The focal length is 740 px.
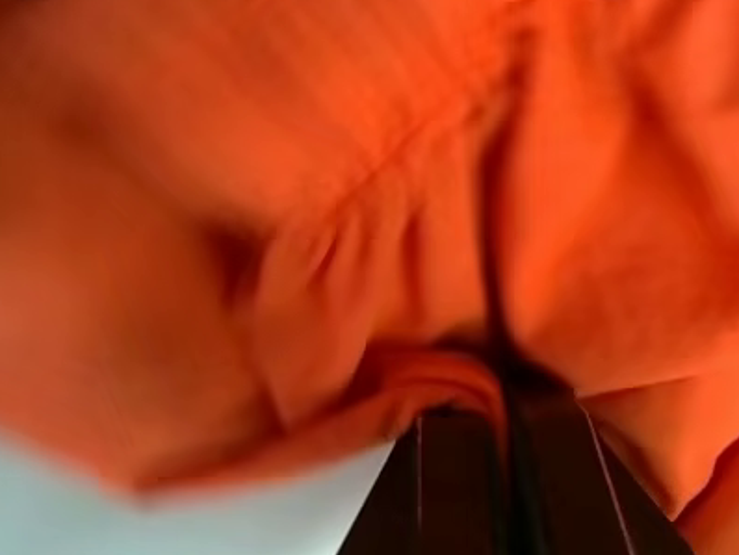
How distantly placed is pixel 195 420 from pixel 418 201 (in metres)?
0.032

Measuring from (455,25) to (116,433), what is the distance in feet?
0.172

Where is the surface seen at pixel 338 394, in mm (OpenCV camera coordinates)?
(-3, 12, 78)

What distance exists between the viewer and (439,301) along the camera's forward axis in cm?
7.8

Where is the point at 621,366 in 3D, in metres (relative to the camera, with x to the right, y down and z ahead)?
(0.027, 0.010, 0.076)

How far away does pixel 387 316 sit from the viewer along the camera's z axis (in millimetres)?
78

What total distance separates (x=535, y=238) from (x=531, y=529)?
0.096 feet

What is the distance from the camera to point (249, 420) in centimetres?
7.9

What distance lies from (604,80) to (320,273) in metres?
0.034

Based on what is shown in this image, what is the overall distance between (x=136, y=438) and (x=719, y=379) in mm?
63

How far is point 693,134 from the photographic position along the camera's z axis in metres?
0.071

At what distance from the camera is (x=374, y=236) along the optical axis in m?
0.074

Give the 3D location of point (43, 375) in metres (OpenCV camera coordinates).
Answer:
(-0.033, 0.010, 0.077)

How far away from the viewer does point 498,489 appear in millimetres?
67

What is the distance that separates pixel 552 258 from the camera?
7.6 cm

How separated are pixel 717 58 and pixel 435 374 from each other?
42 millimetres

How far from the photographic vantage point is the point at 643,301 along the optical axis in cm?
7.5

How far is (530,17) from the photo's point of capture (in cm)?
6.7
